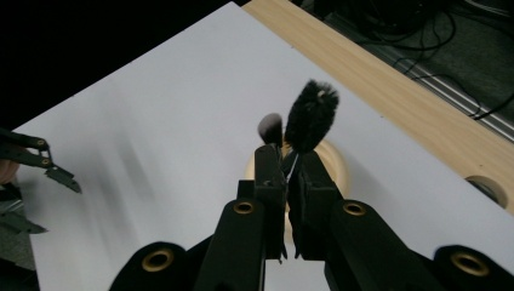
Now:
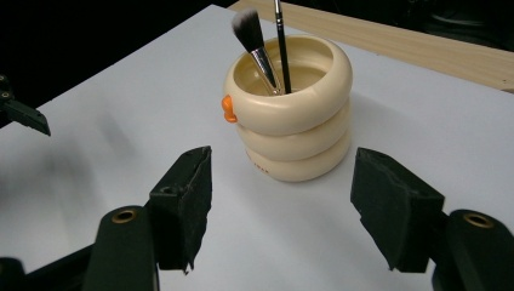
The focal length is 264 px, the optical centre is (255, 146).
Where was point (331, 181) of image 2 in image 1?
hidden
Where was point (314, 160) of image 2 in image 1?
hidden
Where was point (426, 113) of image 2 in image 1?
[407, 194]
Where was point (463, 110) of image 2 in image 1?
[436, 198]
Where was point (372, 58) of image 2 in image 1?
[376, 120]
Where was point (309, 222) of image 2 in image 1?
[299, 277]
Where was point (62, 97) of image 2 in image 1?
[80, 92]
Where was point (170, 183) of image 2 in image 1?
on the gripper
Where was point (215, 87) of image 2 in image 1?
[230, 119]
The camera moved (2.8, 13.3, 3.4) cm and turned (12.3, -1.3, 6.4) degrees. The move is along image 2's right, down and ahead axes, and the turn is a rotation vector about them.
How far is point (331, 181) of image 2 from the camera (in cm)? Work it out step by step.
Same point in image 1: hidden, so can't triangulate
Estimated depth ~ 23.6 cm
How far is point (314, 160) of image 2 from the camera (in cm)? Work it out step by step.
Same point in image 1: hidden, so can't triangulate
Estimated depth ~ 21.9 cm
